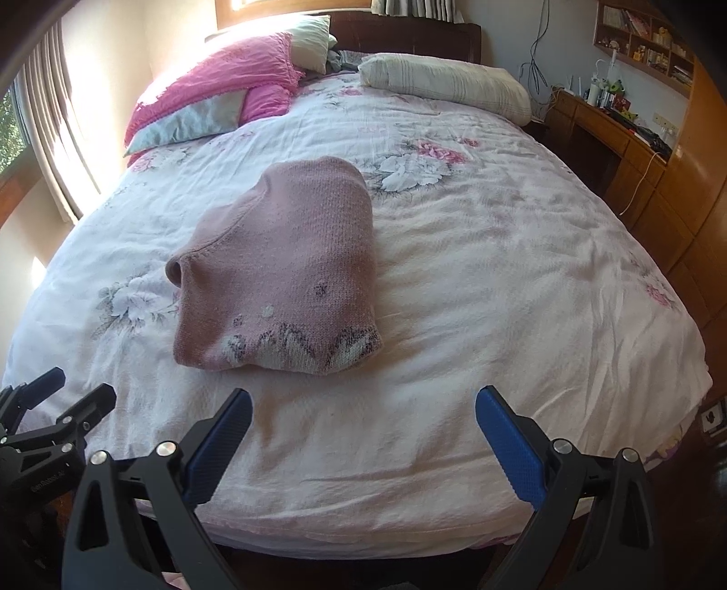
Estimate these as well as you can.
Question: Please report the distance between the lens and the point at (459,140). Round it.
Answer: 61 centimeters

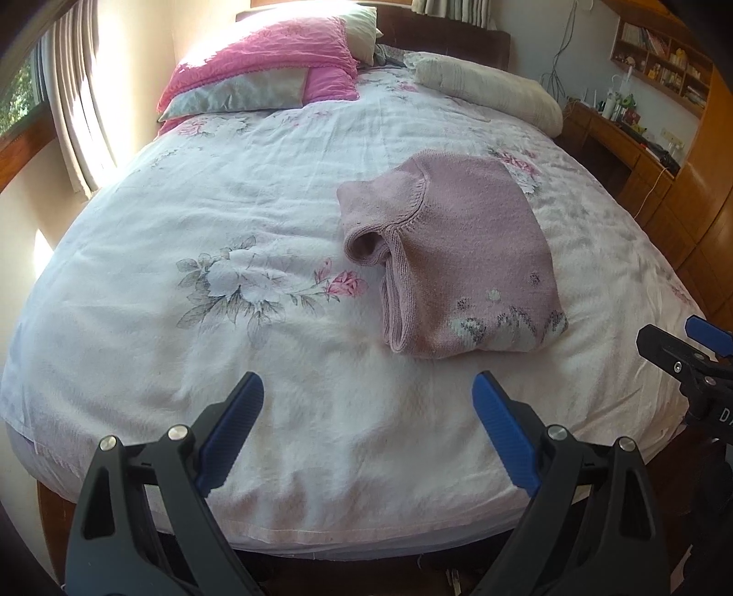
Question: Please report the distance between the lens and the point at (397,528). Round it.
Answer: 19 centimeters

